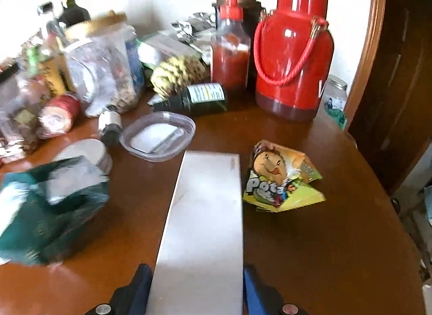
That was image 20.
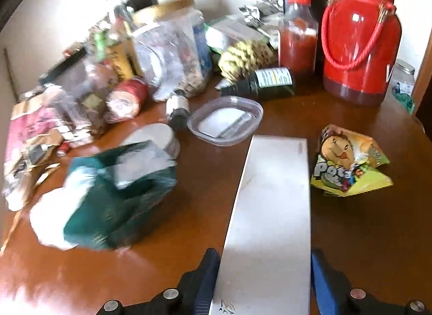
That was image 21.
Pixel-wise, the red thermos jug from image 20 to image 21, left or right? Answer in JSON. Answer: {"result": "right"}
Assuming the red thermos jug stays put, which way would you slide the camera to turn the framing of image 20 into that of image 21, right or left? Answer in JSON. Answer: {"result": "left"}
